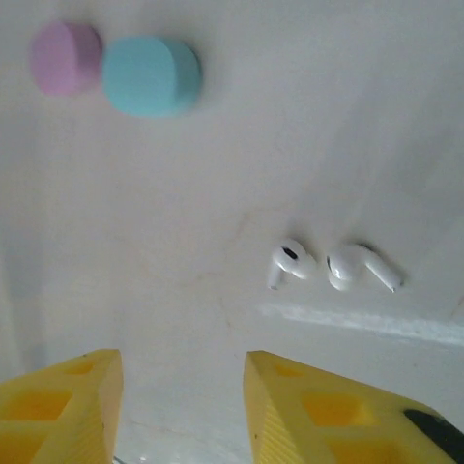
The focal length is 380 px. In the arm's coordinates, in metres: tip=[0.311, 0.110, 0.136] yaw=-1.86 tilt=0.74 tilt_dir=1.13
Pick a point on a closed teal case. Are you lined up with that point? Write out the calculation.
Closed teal case: pixel (151, 75)
Where the gripper would land, going straight down: (351, 238)
Offset right in the picture ≈ -0.101 m
Offset up in the picture ≈ 0.071 m
Picture right, in the arm's axes = (cos(yaw), sin(yaw)) = (cos(-1.86), sin(-1.86)) = (-0.285, -0.958)
Picture up, in the arm's axes = (-sin(yaw), cos(yaw)) = (0.958, -0.285)
Move = offset right × picture right + offset up × picture up = -0.101 × (-0.285, -0.958) + 0.071 × (0.958, -0.285) = (0.097, 0.077) m
Target = tip + move = (0.311, 0.110) + (0.097, 0.077) = (0.408, 0.187) m
Length of the move = √(0.097² + 0.077²) = 0.124 m
Lined up (within 0.02 m)? 0.124 ≥ 0.02, so no
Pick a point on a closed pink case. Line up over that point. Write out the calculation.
Closed pink case: pixel (66, 58)
Where the gripper would land, going straight down: (351, 238)
Offset right in the picture ≈ -0.177 m
Offset up in the picture ≈ 0.083 m
Picture right, in the arm's axes = (cos(yaw), sin(yaw)) = (cos(-1.86), sin(-1.86)) = (-0.285, -0.958)
Picture up, in the arm's axes = (-sin(yaw), cos(yaw)) = (0.958, -0.285)
Move = offset right × picture right + offset up × picture up = -0.177 × (-0.285, -0.958) + 0.083 × (0.958, -0.285) = (0.130, 0.146) m
Target = tip + move = (0.311, 0.110) + (0.130, 0.146) = (0.441, 0.256) m
Length of the move = √(0.130² + 0.146²) = 0.195 m
Already lined up (within 0.02 m)? 0.195 ≥ 0.02, so no
